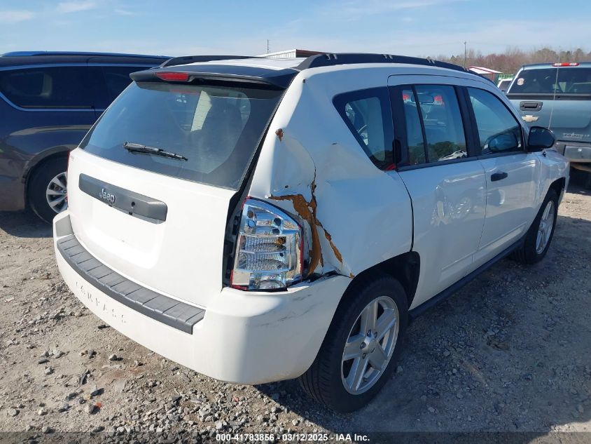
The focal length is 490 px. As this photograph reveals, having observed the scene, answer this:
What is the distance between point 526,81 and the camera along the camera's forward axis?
29.5 feet

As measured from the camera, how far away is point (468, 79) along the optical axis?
364 centimetres

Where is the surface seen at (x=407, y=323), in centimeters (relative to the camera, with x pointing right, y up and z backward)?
(69, -62, -299)

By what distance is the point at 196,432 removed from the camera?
99.9 inches

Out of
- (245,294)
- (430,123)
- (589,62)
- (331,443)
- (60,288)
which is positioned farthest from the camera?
(589,62)

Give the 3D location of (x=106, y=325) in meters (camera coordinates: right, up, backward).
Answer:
(-1.34, -0.74, -3.47)

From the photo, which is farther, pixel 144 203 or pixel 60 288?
pixel 60 288

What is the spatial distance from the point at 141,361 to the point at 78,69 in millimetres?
4317

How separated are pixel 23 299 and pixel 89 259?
60.3 inches

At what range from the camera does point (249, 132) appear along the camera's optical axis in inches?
88.2

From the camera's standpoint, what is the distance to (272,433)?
257 cm

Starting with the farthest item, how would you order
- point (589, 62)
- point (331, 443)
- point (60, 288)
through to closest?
point (589, 62), point (60, 288), point (331, 443)

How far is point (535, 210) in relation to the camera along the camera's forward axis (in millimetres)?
4522

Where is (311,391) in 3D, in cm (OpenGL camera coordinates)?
(9, -89, -256)

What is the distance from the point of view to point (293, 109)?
224cm

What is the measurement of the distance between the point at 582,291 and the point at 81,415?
4.15 metres

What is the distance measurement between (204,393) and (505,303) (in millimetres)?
2673

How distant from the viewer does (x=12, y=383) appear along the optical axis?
2872mm

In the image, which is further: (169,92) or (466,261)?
(466,261)

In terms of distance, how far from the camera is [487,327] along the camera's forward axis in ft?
12.2

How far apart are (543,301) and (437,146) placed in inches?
78.2

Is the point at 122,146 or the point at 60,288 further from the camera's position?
the point at 60,288

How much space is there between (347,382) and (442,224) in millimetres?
1118
